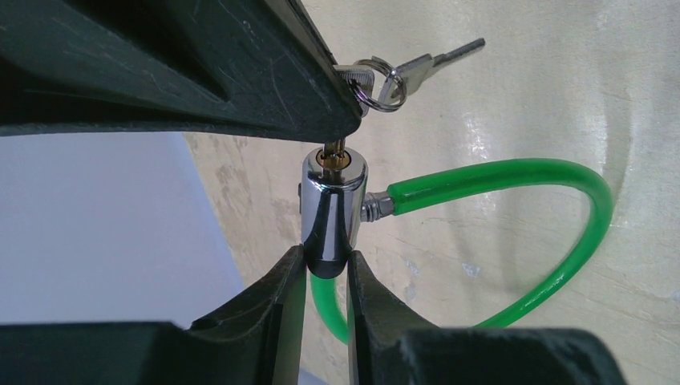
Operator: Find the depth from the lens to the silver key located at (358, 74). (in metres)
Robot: Approximately 0.091 m
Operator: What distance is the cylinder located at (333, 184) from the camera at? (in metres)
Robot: Approximately 0.105 m
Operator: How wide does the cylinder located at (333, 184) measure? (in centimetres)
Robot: Approximately 2.0 cm
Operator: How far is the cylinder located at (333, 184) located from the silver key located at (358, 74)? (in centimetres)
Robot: Approximately 3.3 cm
